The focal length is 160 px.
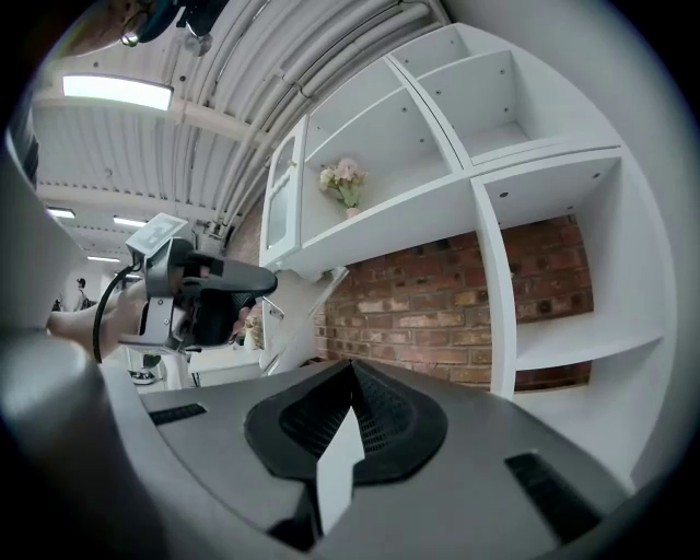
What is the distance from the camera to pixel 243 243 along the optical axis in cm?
215.0

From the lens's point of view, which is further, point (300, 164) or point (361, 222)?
point (300, 164)

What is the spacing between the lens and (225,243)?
309.2 cm

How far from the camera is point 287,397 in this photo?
2.40 inches

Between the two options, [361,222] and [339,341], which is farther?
[339,341]

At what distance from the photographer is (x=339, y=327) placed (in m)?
0.757

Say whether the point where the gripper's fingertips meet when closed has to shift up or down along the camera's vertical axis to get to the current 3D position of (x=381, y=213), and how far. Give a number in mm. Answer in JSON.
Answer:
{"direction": "up", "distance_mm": 172}

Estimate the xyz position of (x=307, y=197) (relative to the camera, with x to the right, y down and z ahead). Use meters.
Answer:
(-0.140, -0.259, 0.489)

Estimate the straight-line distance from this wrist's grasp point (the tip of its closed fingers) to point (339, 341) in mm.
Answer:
691

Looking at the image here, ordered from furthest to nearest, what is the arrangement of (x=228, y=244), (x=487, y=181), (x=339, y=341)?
(x=228, y=244), (x=339, y=341), (x=487, y=181)

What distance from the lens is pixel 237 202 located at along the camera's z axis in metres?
1.881

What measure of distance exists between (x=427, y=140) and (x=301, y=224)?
48.0 centimetres

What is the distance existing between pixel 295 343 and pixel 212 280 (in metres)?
0.607

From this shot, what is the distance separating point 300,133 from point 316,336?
3.162 feet

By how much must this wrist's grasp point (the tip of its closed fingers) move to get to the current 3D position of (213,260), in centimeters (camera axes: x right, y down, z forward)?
(-14.3, -7.2, 4.2)

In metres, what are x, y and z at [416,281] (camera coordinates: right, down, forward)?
(0.218, 0.011, 0.536)

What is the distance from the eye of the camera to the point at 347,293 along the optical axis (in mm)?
739

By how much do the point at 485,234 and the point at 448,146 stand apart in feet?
0.511

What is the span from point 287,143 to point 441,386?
0.953m

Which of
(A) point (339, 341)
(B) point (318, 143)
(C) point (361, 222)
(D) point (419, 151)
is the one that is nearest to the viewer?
(C) point (361, 222)

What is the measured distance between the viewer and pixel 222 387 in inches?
2.30

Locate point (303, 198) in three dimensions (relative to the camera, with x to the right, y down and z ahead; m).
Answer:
(-0.150, -0.249, 0.475)

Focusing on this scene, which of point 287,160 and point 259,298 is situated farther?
point 287,160

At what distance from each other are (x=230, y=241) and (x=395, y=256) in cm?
376.8

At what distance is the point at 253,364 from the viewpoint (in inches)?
40.49

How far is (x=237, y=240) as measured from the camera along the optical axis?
2.479m

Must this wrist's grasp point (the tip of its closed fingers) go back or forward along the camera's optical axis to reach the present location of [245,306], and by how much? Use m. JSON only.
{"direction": "forward", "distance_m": 0.080}
